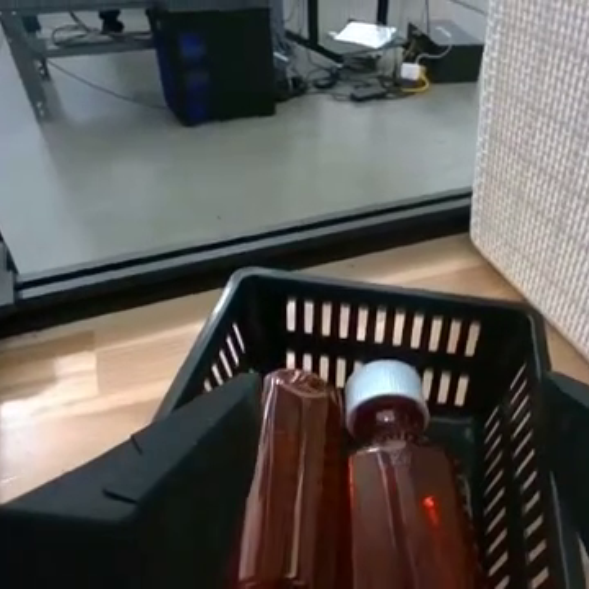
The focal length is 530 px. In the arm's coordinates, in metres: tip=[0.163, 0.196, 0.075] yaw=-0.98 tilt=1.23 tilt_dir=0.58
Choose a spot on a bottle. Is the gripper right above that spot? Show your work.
Bottle: at (290, 555)
Spot straight below the gripper: (390, 497)
Offset right in the image ≈ -0.024 m
Offset up in the image ≈ -0.013 m
Image right, in the arm's axes = (cos(yaw), sin(yaw)) = (cos(-0.98), sin(-0.98)) = (0.557, -0.830)
Image up, in the arm's axes = (-sin(yaw), cos(yaw)) = (0.830, 0.557)
Move = offset right × image right + offset up × image up = -0.024 × (0.557, -0.830) + (-0.013) × (0.830, 0.557) = (-0.024, 0.013) m
Goal = tip + move = (0.163, 0.196) + (-0.024, 0.013) = (0.139, 0.209) m
Distance to move = √((-0.024)² + 0.013²) = 0.027 m
Lined up (within 0.02 m)? 0.027 ≥ 0.02, so no
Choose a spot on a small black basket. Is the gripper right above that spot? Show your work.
Small black basket: at (293, 319)
Spot straight below the gripper: (390, 497)
Offset right in the image ≈ -0.033 m
Offset up in the image ≈ 0.086 m
Image right, in the arm's axes = (cos(yaw), sin(yaw)) = (cos(-0.98), sin(-0.98)) = (0.557, -0.830)
Image up, in the arm's axes = (-sin(yaw), cos(yaw)) = (0.830, 0.557)
Move = offset right × image right + offset up × image up = -0.033 × (0.557, -0.830) + 0.086 × (0.830, 0.557) = (0.053, 0.075) m
Goal = tip + move = (0.163, 0.196) + (0.053, 0.075) = (0.216, 0.271) m
Distance to move = √(0.053² + 0.075²) = 0.092 m
Lined up (within 0.02 m)? 0.092 ≥ 0.02, so no
